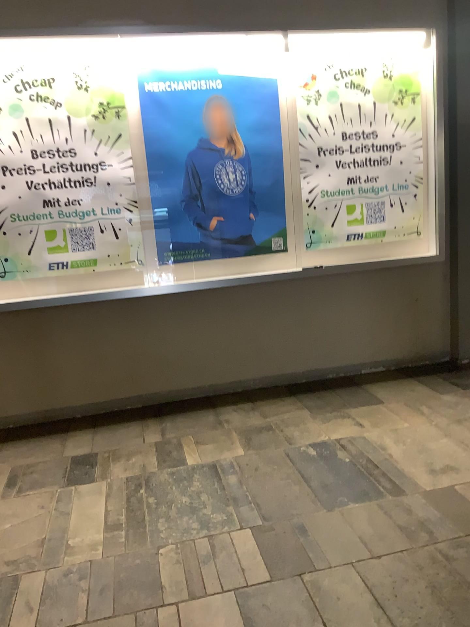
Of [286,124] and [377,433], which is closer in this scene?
[377,433]

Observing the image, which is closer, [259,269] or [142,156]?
[142,156]

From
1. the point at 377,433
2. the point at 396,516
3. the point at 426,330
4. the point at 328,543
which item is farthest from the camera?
the point at 426,330

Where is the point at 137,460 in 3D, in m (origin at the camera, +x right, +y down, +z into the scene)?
(-0.48, 0.77, 2.60)

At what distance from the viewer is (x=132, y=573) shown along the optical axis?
177 centimetres

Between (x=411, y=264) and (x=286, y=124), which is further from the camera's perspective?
(x=411, y=264)

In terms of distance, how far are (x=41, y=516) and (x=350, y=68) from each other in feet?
9.83

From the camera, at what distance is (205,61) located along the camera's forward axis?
3.06 metres

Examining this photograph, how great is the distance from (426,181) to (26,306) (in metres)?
2.62

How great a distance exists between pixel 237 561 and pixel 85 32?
8.93ft

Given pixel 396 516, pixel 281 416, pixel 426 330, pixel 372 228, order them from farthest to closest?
pixel 426 330 → pixel 372 228 → pixel 281 416 → pixel 396 516

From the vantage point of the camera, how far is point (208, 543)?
6.22 ft

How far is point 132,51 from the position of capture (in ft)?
9.65

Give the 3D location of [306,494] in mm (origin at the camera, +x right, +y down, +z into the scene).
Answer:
(298, 777, 2158)

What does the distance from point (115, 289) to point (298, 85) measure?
1.67 metres

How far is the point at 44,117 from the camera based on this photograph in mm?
2930

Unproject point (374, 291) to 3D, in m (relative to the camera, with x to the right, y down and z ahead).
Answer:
(0.96, -0.10, 3.58)

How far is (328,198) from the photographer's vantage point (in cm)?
336

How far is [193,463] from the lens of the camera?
8.33 ft

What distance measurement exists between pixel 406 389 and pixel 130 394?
5.71 feet

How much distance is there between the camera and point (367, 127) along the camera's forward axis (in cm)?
333

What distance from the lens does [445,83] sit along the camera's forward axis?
338 centimetres

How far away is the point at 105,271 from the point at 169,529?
1631mm
